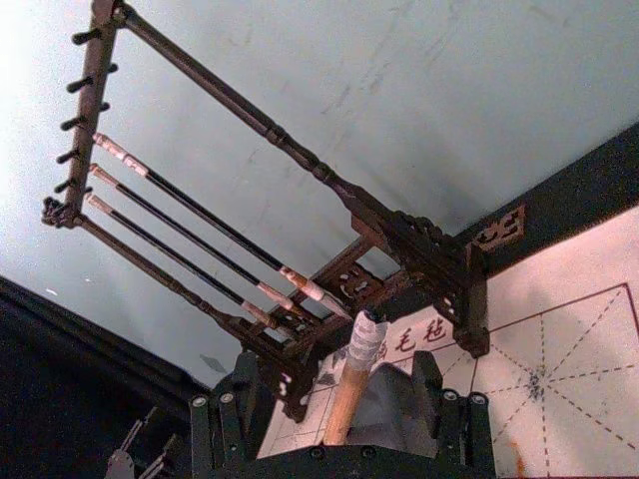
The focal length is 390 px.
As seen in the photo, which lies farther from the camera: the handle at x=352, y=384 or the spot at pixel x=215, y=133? The spot at pixel x=215, y=133.
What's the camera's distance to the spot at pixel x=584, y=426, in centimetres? 19 centimetres.
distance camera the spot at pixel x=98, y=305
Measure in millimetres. 893 millimetres.
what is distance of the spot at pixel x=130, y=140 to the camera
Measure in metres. 0.48 metres.
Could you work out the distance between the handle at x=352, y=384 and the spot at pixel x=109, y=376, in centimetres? 95 centimetres.
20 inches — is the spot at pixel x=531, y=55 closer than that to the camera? Yes.
